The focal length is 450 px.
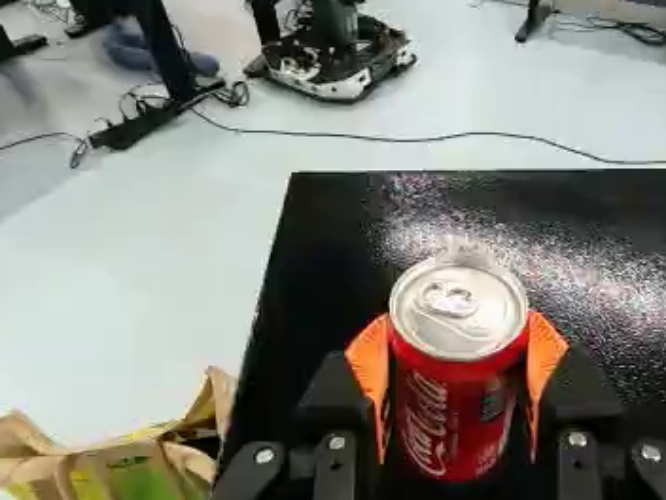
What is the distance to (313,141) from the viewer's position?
6.232 ft

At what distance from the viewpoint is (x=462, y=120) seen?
1.913 m

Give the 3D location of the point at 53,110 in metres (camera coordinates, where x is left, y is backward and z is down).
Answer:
(1.134, -2.269, -0.585)

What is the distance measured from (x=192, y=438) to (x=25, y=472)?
0.814 feet

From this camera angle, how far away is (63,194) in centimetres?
182.9

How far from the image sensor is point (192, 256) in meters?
1.528

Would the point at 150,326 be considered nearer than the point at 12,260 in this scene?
Yes

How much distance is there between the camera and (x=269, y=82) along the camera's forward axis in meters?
2.274

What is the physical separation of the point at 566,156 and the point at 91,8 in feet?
8.969

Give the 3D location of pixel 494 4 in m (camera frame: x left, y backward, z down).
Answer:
(-1.049, -2.831, -1.621)

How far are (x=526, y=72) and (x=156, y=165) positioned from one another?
1730 millimetres

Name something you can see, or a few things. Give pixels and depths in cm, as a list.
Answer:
- silver lid (458,311): 17.5 cm

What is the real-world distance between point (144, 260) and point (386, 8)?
2220mm

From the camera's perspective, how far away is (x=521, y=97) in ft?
6.566

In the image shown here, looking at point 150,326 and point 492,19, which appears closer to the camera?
point 150,326

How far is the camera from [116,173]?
1883mm

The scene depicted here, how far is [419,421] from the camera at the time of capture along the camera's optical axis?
7.71 inches

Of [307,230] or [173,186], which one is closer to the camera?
[307,230]
